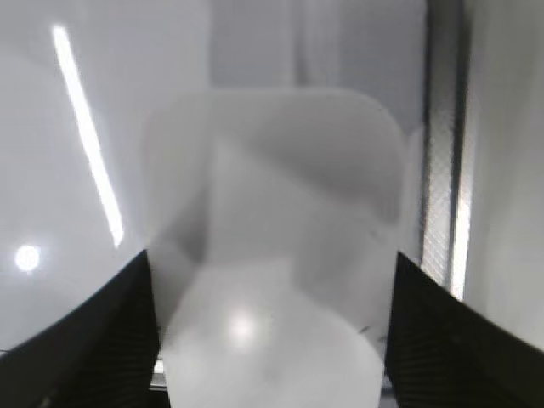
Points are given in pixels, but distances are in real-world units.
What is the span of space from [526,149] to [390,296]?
95 mm

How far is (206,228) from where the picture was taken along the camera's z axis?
10.4 centimetres

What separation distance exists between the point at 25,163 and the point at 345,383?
160 millimetres

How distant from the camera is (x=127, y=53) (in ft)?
0.509

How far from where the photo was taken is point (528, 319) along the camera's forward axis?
198mm

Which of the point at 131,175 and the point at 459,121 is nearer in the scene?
the point at 459,121

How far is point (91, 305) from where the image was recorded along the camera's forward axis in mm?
87

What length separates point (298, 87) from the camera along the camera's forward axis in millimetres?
153

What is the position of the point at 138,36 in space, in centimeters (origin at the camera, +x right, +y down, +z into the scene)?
(-4.9, -5.5, 15.1)

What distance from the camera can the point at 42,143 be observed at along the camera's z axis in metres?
0.179

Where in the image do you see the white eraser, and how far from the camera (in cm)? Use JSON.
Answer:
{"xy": [272, 195], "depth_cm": 10.1}

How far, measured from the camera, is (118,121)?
6.66 inches

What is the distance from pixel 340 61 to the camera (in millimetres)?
147

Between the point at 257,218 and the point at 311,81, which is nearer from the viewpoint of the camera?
the point at 257,218

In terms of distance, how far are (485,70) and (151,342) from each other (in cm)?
13.7

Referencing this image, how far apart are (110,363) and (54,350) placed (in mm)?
12

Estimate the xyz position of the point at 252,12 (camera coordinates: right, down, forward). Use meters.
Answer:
(-0.007, -0.060, 0.142)

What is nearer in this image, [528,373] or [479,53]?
[528,373]

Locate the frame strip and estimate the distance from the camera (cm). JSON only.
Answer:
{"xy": [444, 153], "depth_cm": 15.7}
